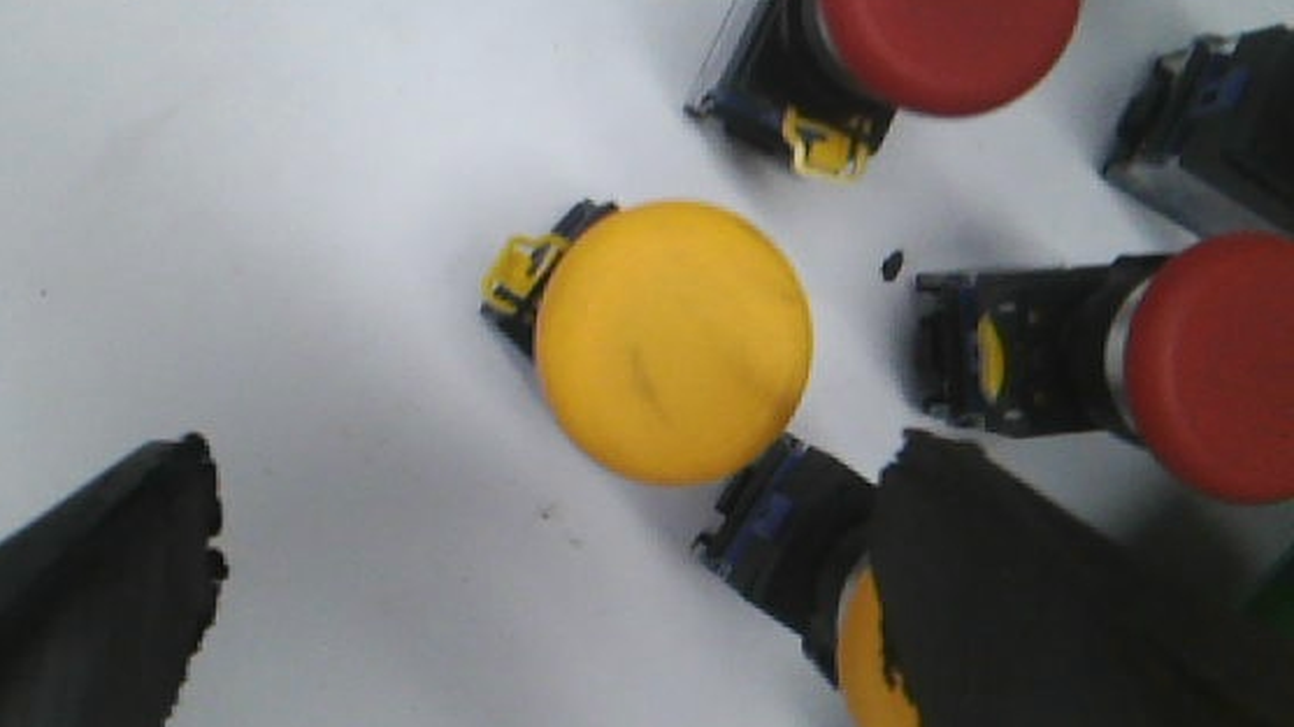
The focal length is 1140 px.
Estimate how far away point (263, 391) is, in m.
0.217
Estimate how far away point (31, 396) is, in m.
0.211
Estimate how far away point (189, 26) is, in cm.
21.7
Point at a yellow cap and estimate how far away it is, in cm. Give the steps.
Location: (672, 328)
Endpoints: (673, 203), (673, 484)
Size in the image = 484 - 203 = 281 px
Physical size: about 3.8 cm
Depth = focal length * physical size / size in the image = 1140 * 3.8 / 281 = 15.4 cm
